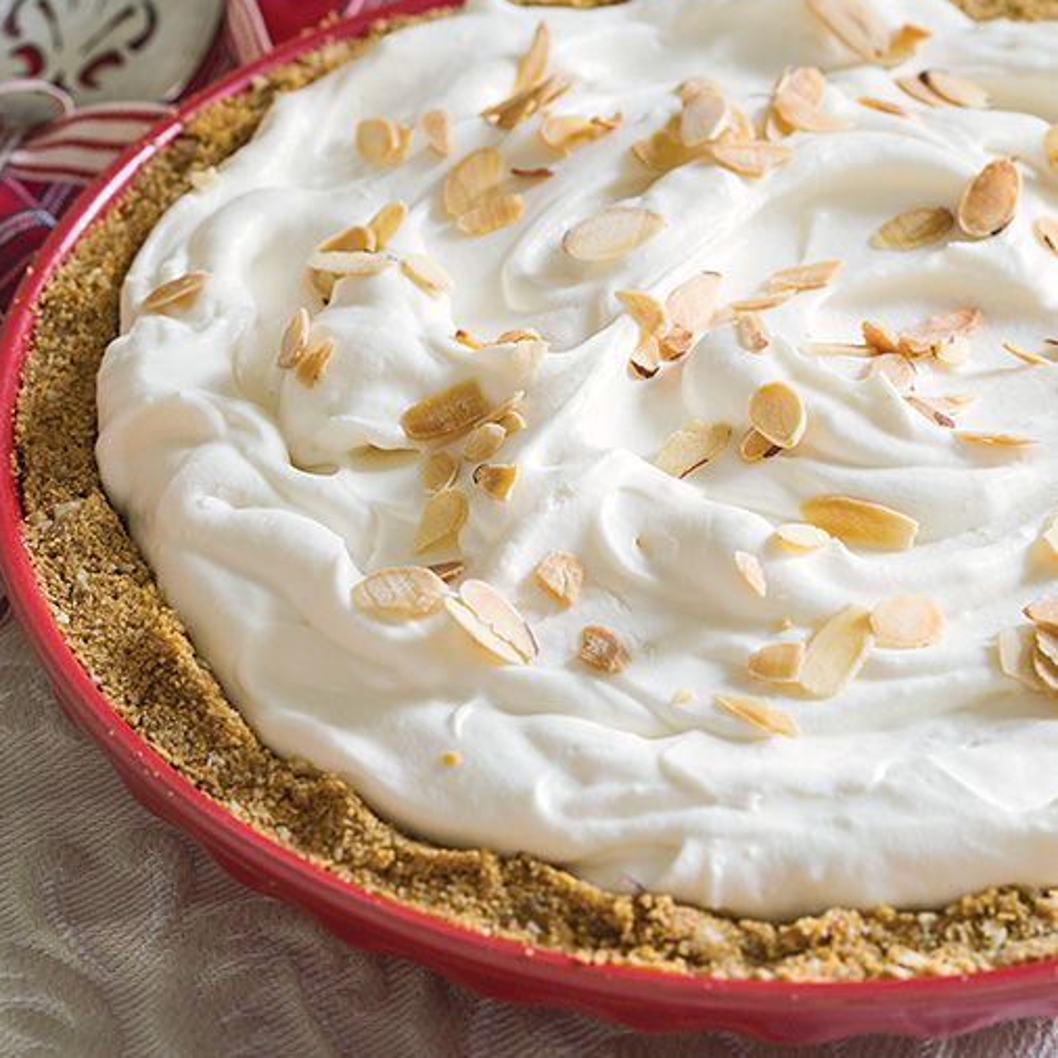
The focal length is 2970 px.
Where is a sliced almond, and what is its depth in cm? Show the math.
Position in the image: (862, 521)
Opposite edges: (801, 507), (914, 536)
Apparent size = sqrt((914 - 801)^2 + (536 - 507)^2) = 117 px
Real size: about 2.2 cm
Distance from the camera = focal length * real size / apparent size = 2970 * 2.2 / 117 = 55.8 cm
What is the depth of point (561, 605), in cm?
55.3
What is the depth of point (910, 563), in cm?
55.5
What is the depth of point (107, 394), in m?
0.606
